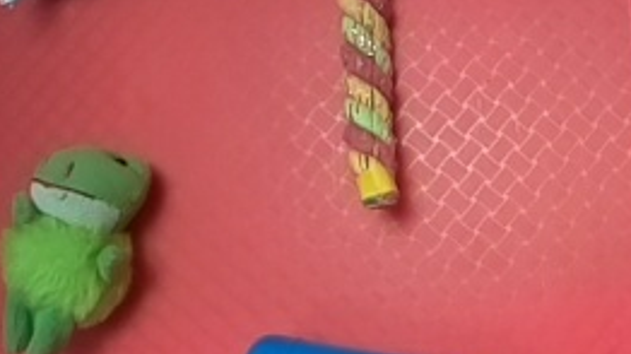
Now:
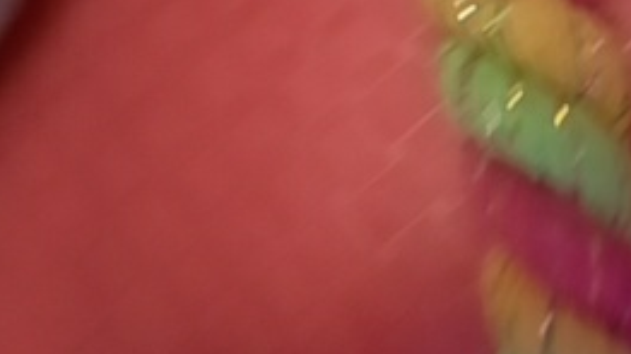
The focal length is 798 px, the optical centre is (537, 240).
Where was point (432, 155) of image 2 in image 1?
out of view
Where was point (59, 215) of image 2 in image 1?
out of view
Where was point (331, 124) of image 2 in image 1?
out of view
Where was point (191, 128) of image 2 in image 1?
out of view
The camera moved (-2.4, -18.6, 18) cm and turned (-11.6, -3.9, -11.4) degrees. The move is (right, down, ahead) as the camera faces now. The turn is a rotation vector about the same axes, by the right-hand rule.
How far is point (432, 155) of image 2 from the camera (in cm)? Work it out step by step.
Match in image 1: out of view, so can't triangulate
Depth ≈ 9.0 cm
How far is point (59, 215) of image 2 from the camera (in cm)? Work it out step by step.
Match in image 1: out of view, so can't triangulate
Depth ≈ 9.5 cm
